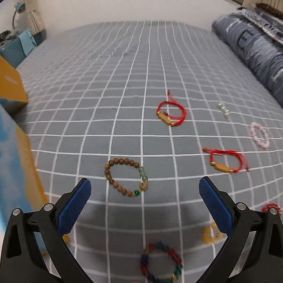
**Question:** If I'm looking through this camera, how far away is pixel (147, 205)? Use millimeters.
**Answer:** It's roughly 164 millimeters from the lens.

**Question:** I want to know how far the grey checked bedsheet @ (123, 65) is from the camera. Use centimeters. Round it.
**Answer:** I'd estimate 38 centimeters.

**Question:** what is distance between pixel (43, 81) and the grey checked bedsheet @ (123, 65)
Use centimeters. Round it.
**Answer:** Somewhere around 31 centimeters.

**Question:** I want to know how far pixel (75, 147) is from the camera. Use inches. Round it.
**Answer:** The depth is 8 inches.

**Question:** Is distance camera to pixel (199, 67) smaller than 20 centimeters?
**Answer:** no

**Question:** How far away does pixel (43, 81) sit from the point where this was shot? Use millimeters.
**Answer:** About 358 millimeters from the camera.

